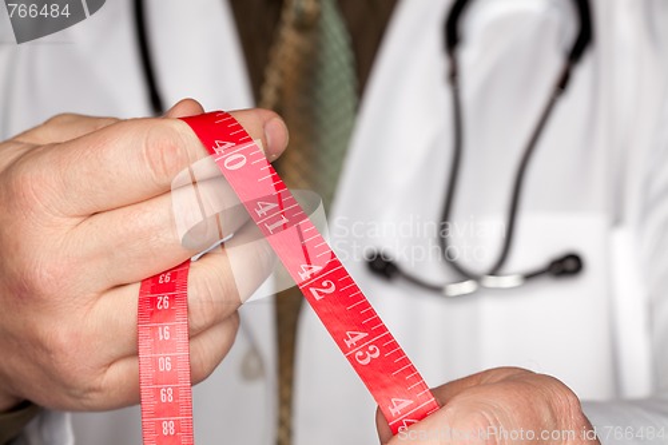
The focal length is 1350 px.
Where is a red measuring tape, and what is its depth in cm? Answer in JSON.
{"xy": [305, 273], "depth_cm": 42.4}
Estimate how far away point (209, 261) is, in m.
0.440
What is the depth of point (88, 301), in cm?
44.7
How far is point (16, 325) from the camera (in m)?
0.464
